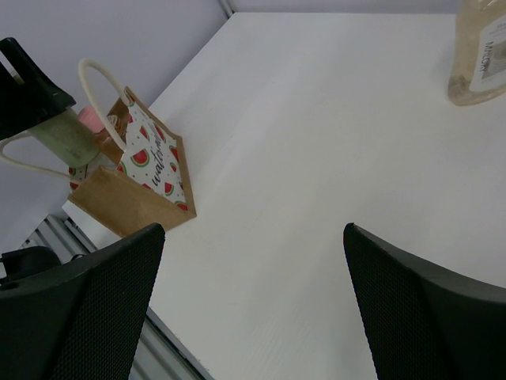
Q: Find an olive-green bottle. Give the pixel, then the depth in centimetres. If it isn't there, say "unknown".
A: (60, 135), 42.8 cm
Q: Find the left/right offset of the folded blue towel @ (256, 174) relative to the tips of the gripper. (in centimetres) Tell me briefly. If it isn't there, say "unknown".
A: unknown
